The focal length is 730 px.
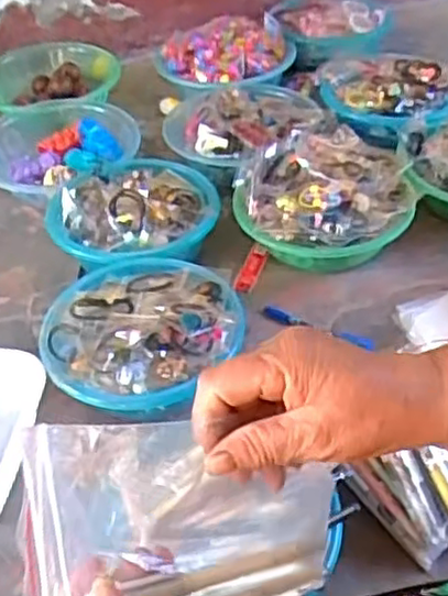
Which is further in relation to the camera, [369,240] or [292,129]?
[292,129]

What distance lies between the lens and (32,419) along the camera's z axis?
81.8 centimetres

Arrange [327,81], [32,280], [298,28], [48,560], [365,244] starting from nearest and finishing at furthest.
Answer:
[48,560] → [365,244] → [32,280] → [327,81] → [298,28]

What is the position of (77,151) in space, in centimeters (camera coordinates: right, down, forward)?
(-23.1, -22.8, 120.6)

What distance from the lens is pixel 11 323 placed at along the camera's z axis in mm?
980

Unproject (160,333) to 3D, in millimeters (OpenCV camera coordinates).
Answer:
(-70, 40, 804)

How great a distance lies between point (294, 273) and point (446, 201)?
23.3 cm

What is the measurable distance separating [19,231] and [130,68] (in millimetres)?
487

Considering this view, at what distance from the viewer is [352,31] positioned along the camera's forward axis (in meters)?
1.403

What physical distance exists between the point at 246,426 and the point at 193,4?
1.361 meters

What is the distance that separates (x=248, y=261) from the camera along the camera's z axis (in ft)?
3.402

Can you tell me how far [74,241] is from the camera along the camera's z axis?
969mm

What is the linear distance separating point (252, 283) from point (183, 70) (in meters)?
0.527

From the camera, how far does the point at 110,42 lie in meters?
1.535

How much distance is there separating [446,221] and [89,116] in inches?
23.75

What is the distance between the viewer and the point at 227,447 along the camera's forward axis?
0.341 m

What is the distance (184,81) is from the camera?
131.5cm

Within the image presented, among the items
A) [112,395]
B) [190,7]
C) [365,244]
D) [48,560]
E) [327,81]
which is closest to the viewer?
[48,560]

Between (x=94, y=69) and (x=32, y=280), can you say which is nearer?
(x=32, y=280)

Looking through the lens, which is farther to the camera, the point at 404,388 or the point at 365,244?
the point at 365,244

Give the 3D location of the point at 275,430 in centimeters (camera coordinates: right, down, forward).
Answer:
(2.4, 6.2, 33.6)

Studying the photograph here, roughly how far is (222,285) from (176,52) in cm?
64.0

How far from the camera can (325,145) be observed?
40.89 inches
